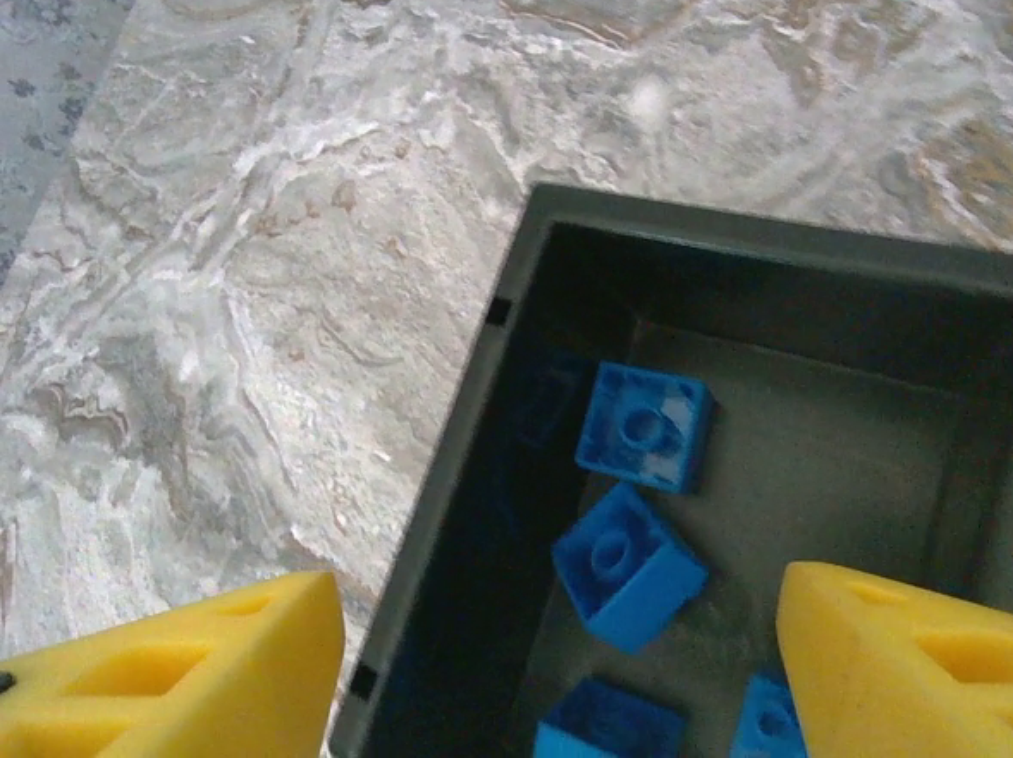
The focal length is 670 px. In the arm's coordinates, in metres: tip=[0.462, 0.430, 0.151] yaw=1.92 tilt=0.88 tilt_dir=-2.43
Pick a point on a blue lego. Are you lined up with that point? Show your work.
Blue lego: at (628, 573)
Spot straight below the gripper: (721, 595)
Gap right in the image ≈ -0.021 m
Gap up in the image ≈ 0.007 m
Image right, in the arm's axes = (cos(yaw), sin(yaw)) = (cos(1.92), sin(1.92)) = (-0.342, 0.940)
Image up, in the arm's axes = (-sin(yaw), cos(yaw)) = (-0.940, -0.342)
Move = gap right × image right + gap up × image up = -0.021 × (-0.342, 0.940) + 0.007 × (-0.940, -0.342) = (0.001, -0.022) m
Target = tip + move = (0.462, 0.430) + (0.001, -0.022) = (0.463, 0.408) m
Length of the move = √(0.001² + (-0.022)²) = 0.022 m
Lined up (within 0.02 m)? 0.022 ≥ 0.02, so no
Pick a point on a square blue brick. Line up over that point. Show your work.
Square blue brick: at (597, 722)
Spot straight below the gripper: (721, 595)
Gap right in the image ≈ -0.032 m
Gap up in the image ≈ -0.031 m
Image right, in the arm's axes = (cos(yaw), sin(yaw)) = (cos(1.92), sin(1.92)) = (-0.342, 0.940)
Image up, in the arm's axes = (-sin(yaw), cos(yaw)) = (-0.940, -0.342)
Move = gap right × image right + gap up × image up = -0.032 × (-0.342, 0.940) + (-0.031) × (-0.940, -0.342) = (0.040, -0.019) m
Target = tip + move = (0.462, 0.430) + (0.040, -0.019) = (0.502, 0.411) m
Length of the move = √(0.040² + (-0.019)²) = 0.044 m
Lined up to begin with (within 0.02 m)? 0.044 ≥ 0.02, so no
